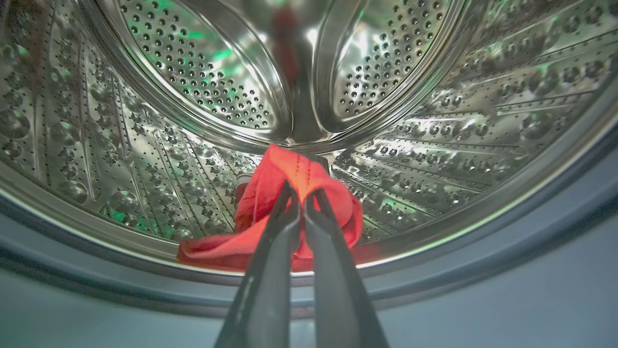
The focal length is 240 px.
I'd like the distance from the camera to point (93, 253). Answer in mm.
It's about 146 millimetres away.
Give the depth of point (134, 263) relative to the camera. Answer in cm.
Around 16.2 centimetres.
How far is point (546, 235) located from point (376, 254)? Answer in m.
Roughly 0.111 metres in a straight line.
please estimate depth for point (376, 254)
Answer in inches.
Roughly 7.8 inches from the viewpoint.
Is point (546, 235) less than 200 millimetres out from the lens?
Yes.
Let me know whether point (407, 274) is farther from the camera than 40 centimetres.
No.
